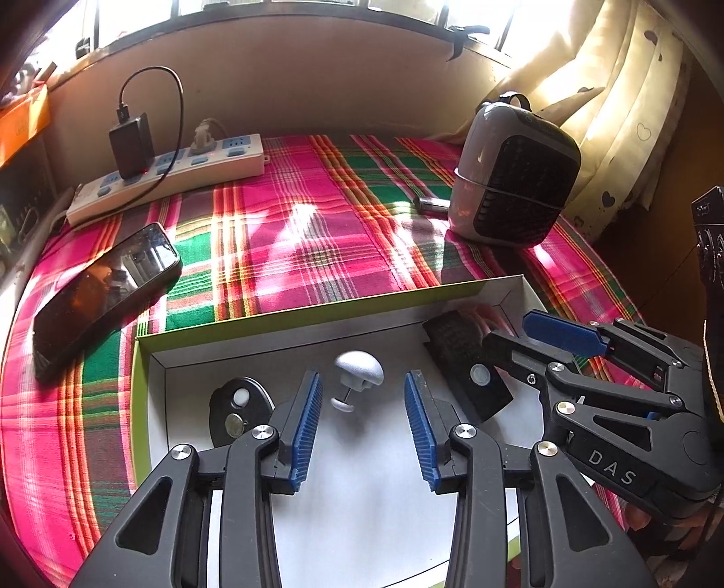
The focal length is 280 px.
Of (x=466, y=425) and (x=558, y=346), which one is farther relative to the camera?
(x=558, y=346)

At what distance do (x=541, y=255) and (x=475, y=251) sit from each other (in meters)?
0.10

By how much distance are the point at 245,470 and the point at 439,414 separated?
6.4cm

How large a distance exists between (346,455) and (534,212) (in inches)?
9.48

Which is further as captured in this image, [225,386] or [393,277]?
[393,277]

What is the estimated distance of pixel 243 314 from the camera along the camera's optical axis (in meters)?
0.16

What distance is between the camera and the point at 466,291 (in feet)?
0.54

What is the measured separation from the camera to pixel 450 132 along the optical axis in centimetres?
42.8

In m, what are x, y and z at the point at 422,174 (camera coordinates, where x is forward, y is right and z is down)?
(0.320, 0.077, -0.169)

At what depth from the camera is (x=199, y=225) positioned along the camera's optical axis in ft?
0.67

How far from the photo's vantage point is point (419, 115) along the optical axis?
1.295 feet

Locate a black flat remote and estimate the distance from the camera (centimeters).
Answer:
[466, 364], 14.0 centimeters

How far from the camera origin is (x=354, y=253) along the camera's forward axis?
8.21 inches

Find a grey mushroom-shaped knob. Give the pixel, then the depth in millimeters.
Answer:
(358,372), 129 millimeters

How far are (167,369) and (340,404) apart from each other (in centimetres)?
10.3

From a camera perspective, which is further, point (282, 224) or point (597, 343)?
point (282, 224)

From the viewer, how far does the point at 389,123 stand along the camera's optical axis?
0.40m

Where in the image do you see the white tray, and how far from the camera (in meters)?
(254, 348), 0.142 meters

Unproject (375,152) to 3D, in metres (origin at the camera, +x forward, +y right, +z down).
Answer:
(0.337, 0.018, -0.211)

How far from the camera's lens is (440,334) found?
0.15m
